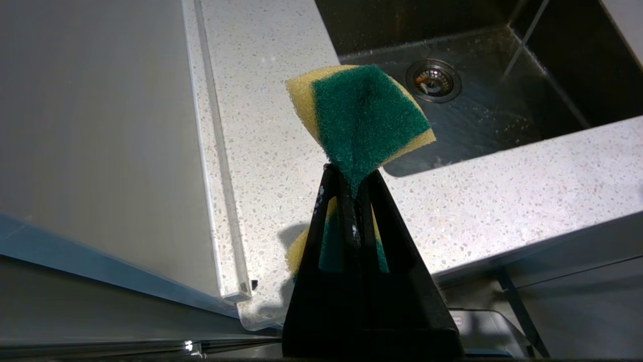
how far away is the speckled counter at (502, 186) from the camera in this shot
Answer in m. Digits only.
0.328

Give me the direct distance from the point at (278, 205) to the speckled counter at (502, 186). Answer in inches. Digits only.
8.8

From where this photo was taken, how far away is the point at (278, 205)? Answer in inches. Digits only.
12.7

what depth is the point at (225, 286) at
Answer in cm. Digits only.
26.6

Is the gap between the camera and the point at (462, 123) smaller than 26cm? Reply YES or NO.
NO.

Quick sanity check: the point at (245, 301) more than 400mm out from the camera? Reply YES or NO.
NO.

